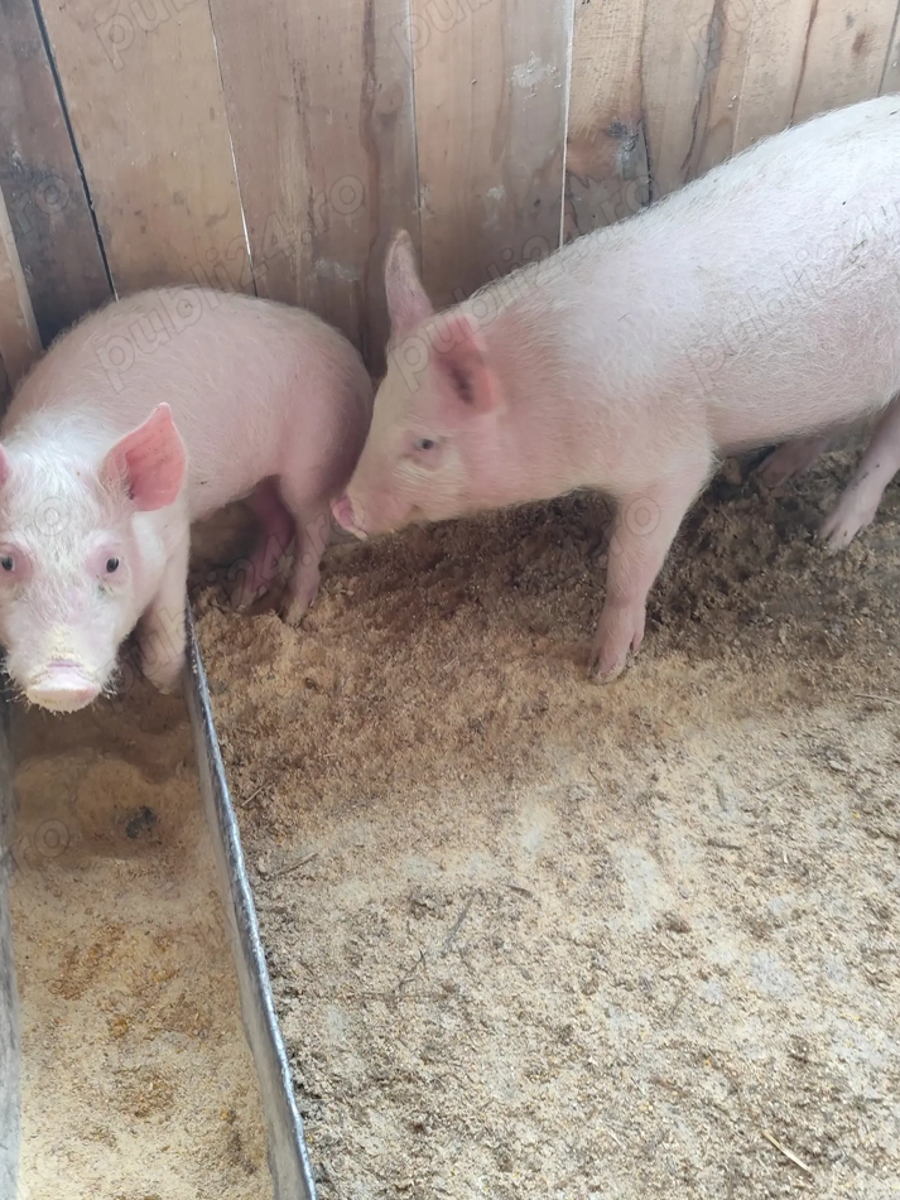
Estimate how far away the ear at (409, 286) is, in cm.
104.0
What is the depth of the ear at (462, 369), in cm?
98.0
